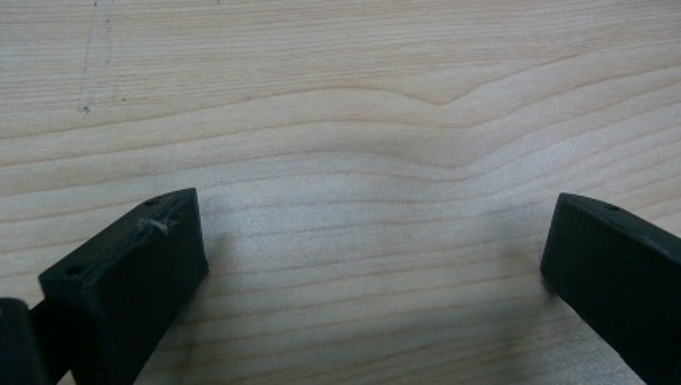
the spot at (296, 146) depth estimate: 115mm
distance camera to the spot at (185, 350): 90mm
the spot at (159, 159) depth from viewpoint: 113mm
